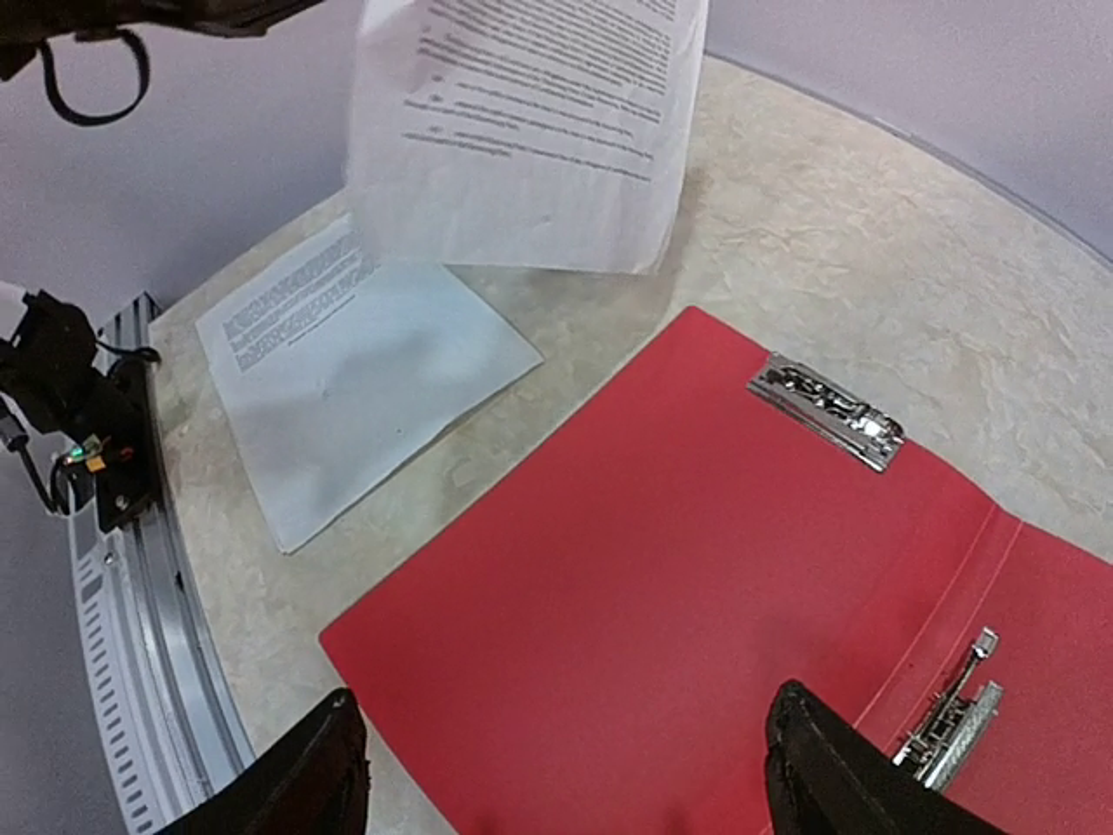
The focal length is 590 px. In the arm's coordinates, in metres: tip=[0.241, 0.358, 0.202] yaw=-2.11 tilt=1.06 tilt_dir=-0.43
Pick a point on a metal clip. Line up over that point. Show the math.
Metal clip: pixel (786, 383)
Spot straight below the gripper: (646, 755)
Error right in the image ≈ 0.103 m
Error up in the image ≈ 0.198 m
Image right, in the arm's axes = (cos(yaw), sin(yaw)) = (cos(-2.11), sin(-2.11)) = (-0.513, -0.858)
Image up, in the arm's axes = (-sin(yaw), cos(yaw)) = (0.858, -0.513)
Move = error right × image right + error up × image up = 0.103 × (-0.513, -0.858) + 0.198 × (0.858, -0.513) = (0.117, -0.190) m
Goal = tip + move = (0.241, 0.358) + (0.117, -0.190) = (0.358, 0.168) m
Length of the move = √(0.117² + (-0.190)²) = 0.223 m
Lined up to begin with (within 0.02 m)? 0.223 ≥ 0.02, so no
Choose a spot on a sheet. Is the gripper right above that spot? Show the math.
Sheet: pixel (345, 360)
Spot straight below the gripper: (646, 755)
Error right in the image ≈ -0.198 m
Error up in the image ≈ 0.270 m
Image right, in the arm's axes = (cos(yaw), sin(yaw)) = (cos(-2.11), sin(-2.11)) = (-0.513, -0.858)
Image up, in the arm's axes = (-sin(yaw), cos(yaw)) = (0.858, -0.513)
Move = error right × image right + error up × image up = -0.198 × (-0.513, -0.858) + 0.270 × (0.858, -0.513) = (0.333, 0.031) m
Goal = tip + move = (0.241, 0.358) + (0.333, 0.031) = (0.574, 0.389) m
Length of the move = √(0.333² + 0.031²) = 0.334 m
Lined up (within 0.02 m)? 0.334 ≥ 0.02, so no
